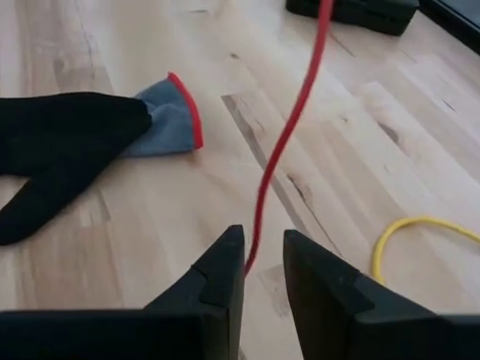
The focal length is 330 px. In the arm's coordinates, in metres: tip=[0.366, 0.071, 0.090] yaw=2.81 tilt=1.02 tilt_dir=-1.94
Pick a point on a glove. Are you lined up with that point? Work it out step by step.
Glove: at (28, 137)
Going straight down, the gripper lands at: (241, 323)
Offset right in the picture ≈ -0.153 m
Offset up in the picture ≈ 0.115 m
Picture right, in the arm's axes = (cos(yaw), sin(yaw)) = (cos(2.81), sin(2.81)) = (-0.946, 0.326)
Picture up, in the arm's axes = (-sin(yaw), cos(yaw)) = (-0.326, -0.946)
Move = offset right × picture right + offset up × picture up = -0.153 × (-0.946, 0.326) + 0.115 × (-0.326, -0.946) = (0.107, -0.159) m
Target = tip + move = (0.366, 0.071) + (0.107, -0.159) = (0.473, -0.088) m
Distance to move = √(0.107² + (-0.159)²) = 0.192 m
Lined up (within 0.02 m)? 0.192 ≥ 0.02, so no
